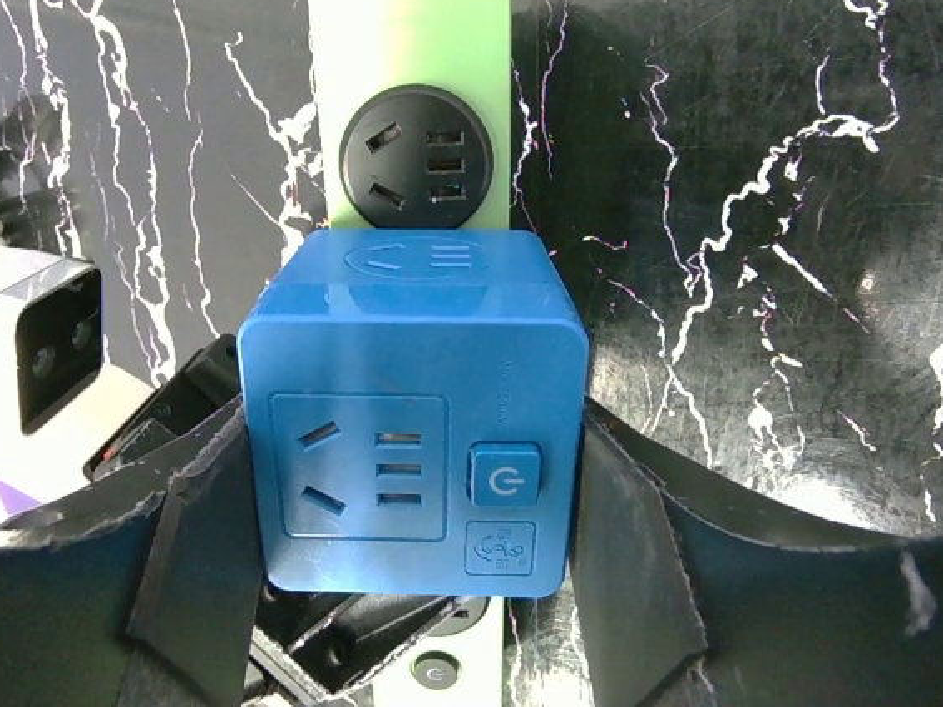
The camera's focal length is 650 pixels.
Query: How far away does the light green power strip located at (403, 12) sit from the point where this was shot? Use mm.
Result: 143 mm
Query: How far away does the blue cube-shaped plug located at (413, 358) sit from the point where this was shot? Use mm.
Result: 104 mm
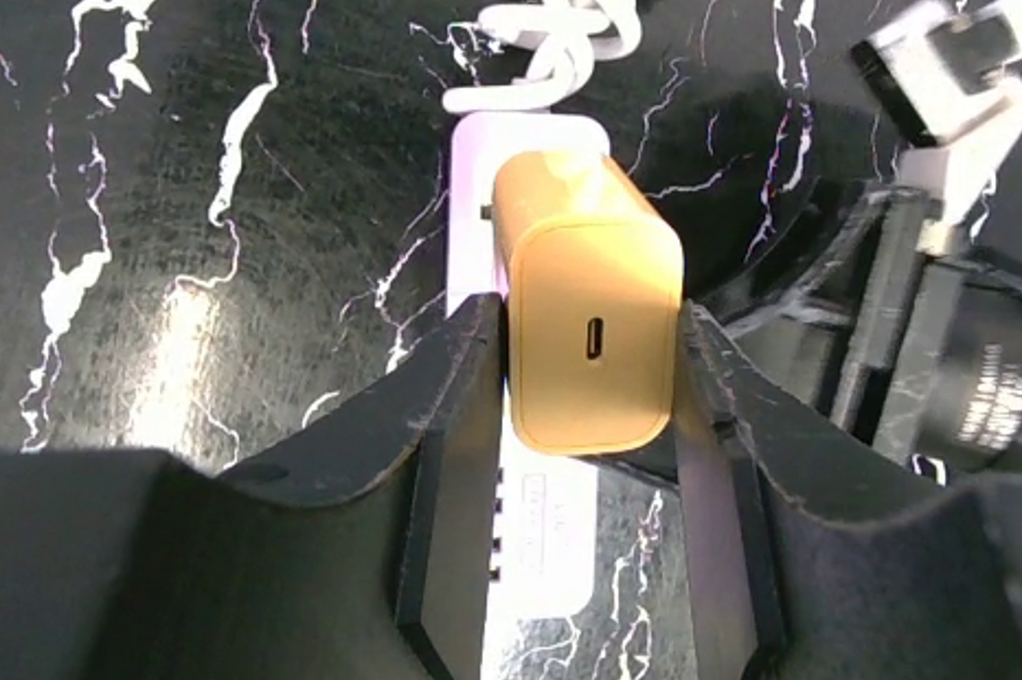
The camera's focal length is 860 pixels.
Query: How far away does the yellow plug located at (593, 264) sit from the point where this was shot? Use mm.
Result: 132 mm
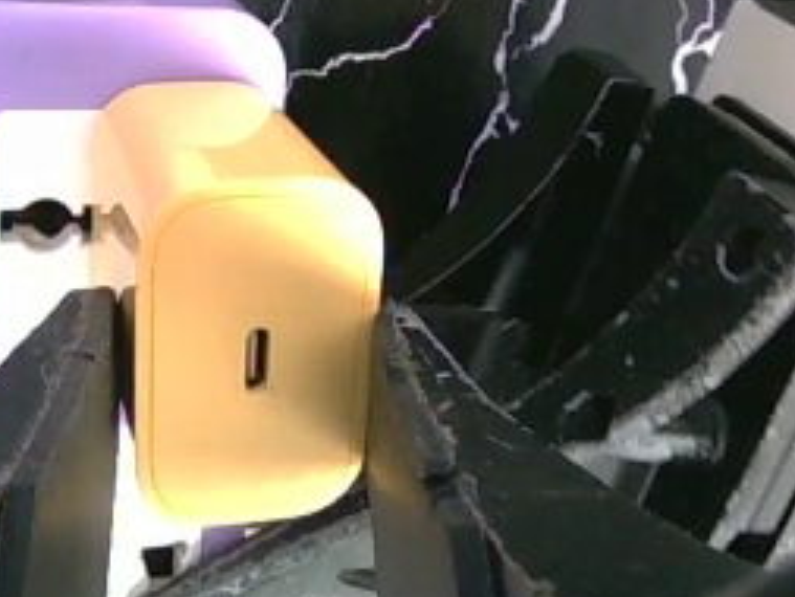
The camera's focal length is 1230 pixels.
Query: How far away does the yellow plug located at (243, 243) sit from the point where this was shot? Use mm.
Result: 131 mm
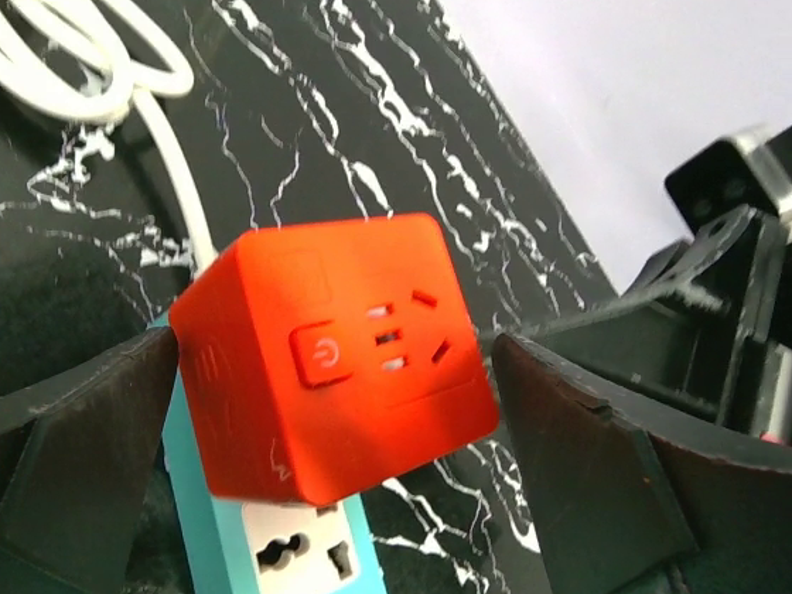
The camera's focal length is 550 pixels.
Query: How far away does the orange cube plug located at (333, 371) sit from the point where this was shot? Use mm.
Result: 118 mm
